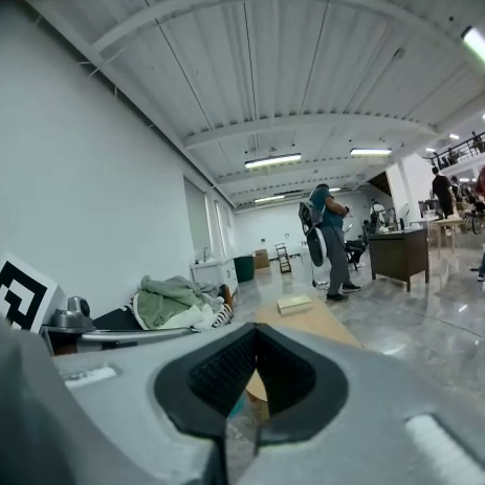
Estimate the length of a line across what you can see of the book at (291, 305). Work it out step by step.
Physical span: about 21.0 cm
Edge pixels: (279, 308), (311, 301)
Span in the image = sqrt((311 - 279)^2 + (308 - 301)^2) = 33 px
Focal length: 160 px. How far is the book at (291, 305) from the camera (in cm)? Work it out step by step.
Distance = focal length * physical span / span in the image = 160 * 21.0 / 33 = 101.8 cm
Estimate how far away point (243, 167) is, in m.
3.68
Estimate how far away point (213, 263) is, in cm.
220.1
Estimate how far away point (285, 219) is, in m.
4.80
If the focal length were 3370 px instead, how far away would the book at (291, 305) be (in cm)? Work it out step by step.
Distance = focal length * physical span / span in the image = 3370 * 21.0 / 33 = 2144.5 cm
